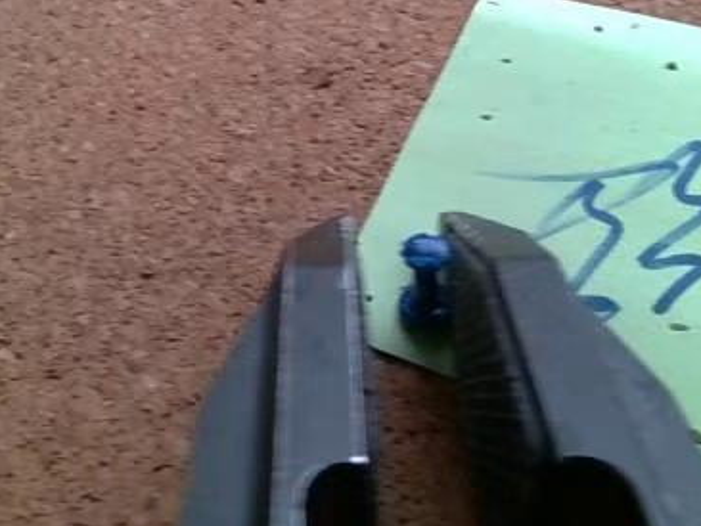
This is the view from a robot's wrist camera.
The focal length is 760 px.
What's the camera depth reading for the blue pushpin located at 424,276 in millimetres? Roughly 96 mm
Distance of point 596,176 from the lens in millimetres? Roughly 111 mm
Depth of point 25,394 from the viewer in millimetres? Roughly 97 mm
Which of point 378,303 and point 186,106 is the camera farther from? Point 186,106
Please report how much more distance separates the camera from point 267,2 than from point 500,201. In millimetres, please. Roughly 25 mm
distance from camera to point 405,65 in millimetres? Roughly 125 mm
